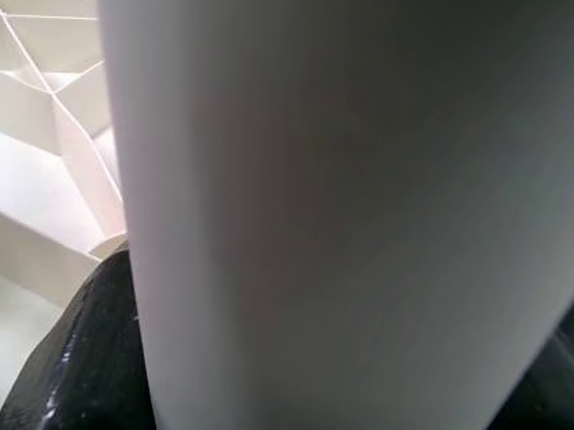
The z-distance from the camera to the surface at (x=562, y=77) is 4.3 centimeters.
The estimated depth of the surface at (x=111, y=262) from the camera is 7.3 centimeters.
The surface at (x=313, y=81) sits 4.3 centimeters from the camera.
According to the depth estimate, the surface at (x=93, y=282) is 6.9 centimeters from the camera.
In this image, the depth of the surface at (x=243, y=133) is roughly 4.6 centimeters.
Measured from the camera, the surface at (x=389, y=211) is 4.8 centimeters away.
